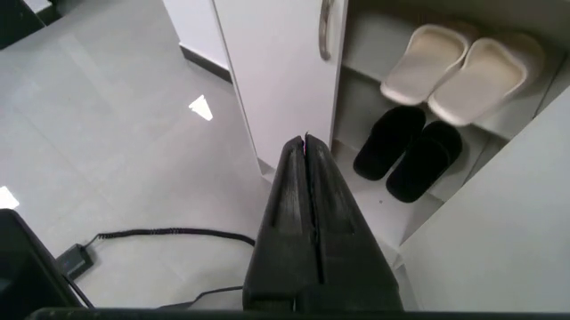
Prompt: Any idea how far pixel x=526, y=98 is from the black slippers at pixel x=410, y=152 (mm)?
Response: 207

Prompt: Estimate the camera's range to the black slippers at pixel x=410, y=152. Report lengths in mm.
Response: 542

Prompt: For this image, determine the depth of pixel x=526, y=98. Report lengths in mm.
Response: 357

